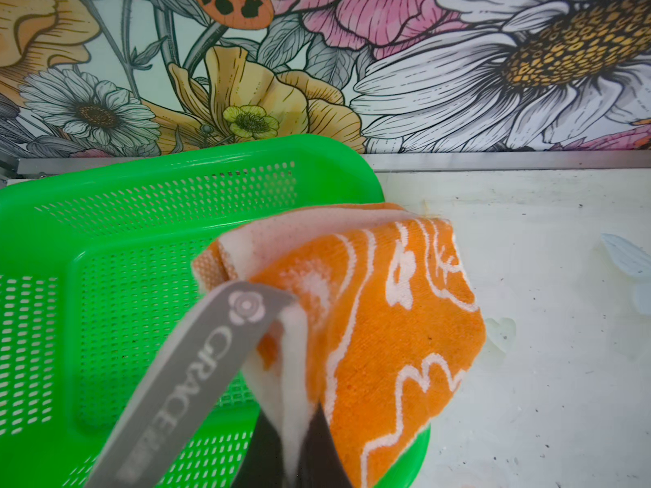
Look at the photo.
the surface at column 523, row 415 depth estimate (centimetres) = 30.3
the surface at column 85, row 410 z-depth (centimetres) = 26.0
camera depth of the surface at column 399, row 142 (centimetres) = 34.9
